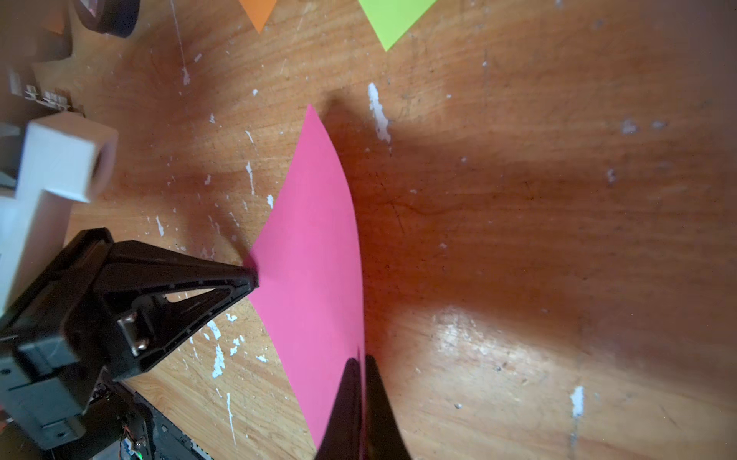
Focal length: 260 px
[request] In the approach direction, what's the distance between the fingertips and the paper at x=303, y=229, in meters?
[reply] About 0.079 meters.
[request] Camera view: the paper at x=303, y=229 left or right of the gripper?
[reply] I'm going with left.
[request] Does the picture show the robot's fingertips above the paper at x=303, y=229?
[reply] No.
